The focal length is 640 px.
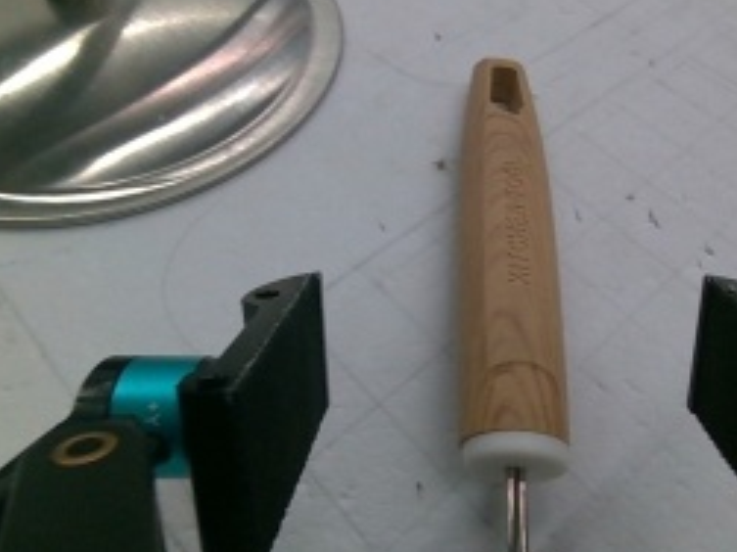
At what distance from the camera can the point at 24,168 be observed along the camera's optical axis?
0.171m

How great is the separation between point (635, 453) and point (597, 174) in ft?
0.267

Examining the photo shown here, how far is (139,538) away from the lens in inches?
2.16

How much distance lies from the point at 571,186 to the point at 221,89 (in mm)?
103

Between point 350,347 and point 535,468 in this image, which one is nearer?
point 535,468

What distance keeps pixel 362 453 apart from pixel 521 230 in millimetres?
60

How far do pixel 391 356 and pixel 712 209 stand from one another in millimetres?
99

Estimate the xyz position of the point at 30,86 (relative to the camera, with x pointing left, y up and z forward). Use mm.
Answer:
(89, 51, 183)

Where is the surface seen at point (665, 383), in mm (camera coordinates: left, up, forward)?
(-68, -25, 138)

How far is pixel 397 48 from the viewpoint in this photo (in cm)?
20.8

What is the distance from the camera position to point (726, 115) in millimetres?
188

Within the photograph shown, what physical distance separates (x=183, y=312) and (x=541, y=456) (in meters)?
0.087

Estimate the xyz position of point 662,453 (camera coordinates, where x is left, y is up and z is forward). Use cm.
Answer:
(-6.3, -3.8, 12.8)

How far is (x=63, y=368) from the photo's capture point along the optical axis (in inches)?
5.73

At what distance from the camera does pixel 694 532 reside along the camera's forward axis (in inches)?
4.68

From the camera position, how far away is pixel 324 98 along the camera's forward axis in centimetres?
19.4

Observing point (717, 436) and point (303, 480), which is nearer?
point (717, 436)

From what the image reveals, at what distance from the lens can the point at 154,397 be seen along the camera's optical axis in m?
0.077

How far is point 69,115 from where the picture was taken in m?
0.180

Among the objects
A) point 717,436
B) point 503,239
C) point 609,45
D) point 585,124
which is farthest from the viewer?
point 609,45

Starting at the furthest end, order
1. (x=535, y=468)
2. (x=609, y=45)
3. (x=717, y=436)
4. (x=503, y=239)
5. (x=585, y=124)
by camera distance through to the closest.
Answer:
(x=609, y=45) → (x=585, y=124) → (x=503, y=239) → (x=535, y=468) → (x=717, y=436)

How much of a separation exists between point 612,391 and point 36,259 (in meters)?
0.139

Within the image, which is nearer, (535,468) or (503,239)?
(535,468)
